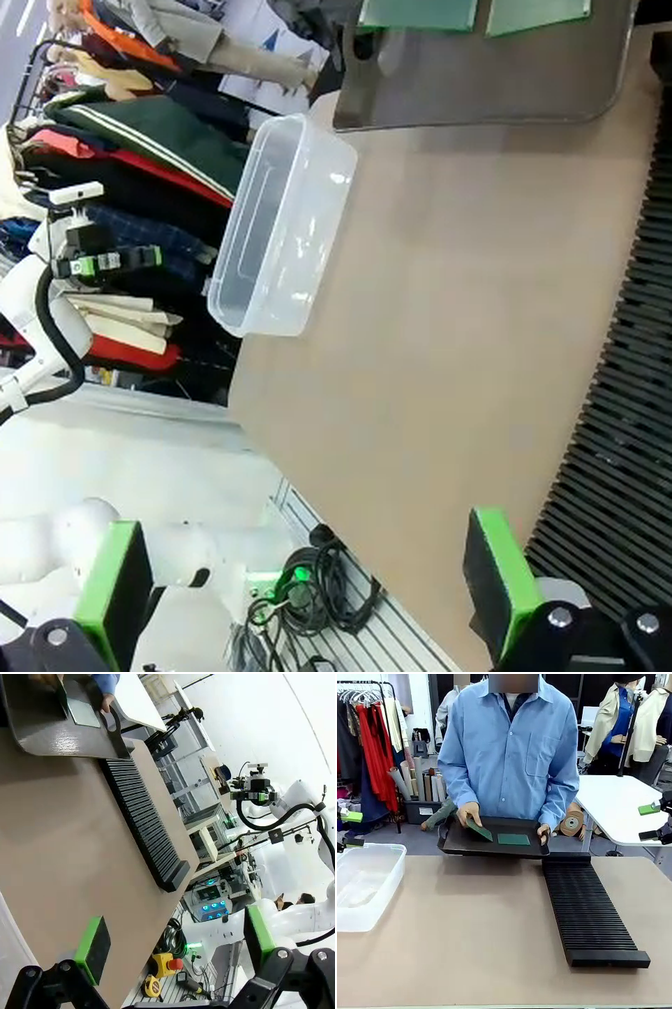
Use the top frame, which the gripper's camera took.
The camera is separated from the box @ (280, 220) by 78.5 centimetres.
